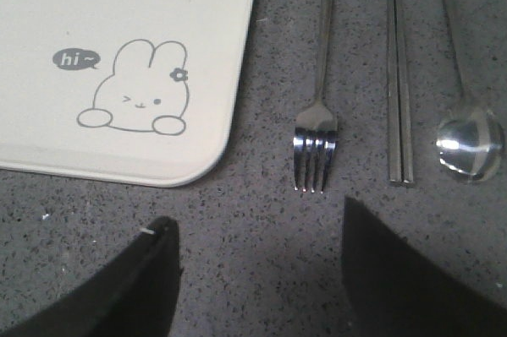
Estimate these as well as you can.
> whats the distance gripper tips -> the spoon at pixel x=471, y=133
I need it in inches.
7.0
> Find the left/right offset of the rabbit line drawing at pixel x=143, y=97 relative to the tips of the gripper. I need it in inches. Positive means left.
3.0
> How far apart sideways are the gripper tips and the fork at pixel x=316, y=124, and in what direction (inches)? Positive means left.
-1.3
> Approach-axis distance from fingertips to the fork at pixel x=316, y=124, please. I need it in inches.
5.3
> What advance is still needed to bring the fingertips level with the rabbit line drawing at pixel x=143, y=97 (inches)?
6.2
